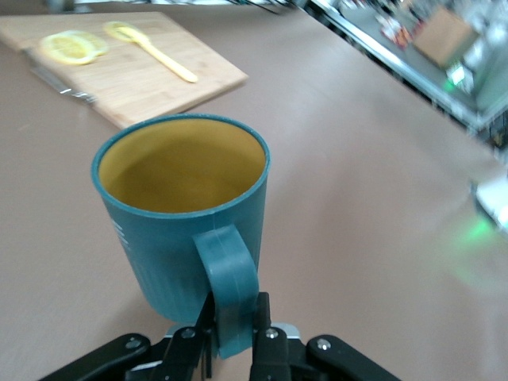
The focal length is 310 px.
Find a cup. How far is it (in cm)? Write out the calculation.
Pixel: (178, 178)
Edge pixels: (167, 316), (185, 114)
Apparent size = sqrt((185 - 167)**2 + (316 - 114)**2) = 203 px
Physical size ~ 10.9 cm
Distance from the camera = focal length * physical size / apparent size = 310 * 10.9 / 203 = 16.6 cm
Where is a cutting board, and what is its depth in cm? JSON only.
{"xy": [135, 89], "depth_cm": 43.1}
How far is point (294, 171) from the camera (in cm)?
50.8
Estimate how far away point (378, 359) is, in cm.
34.2
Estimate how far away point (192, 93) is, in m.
0.494
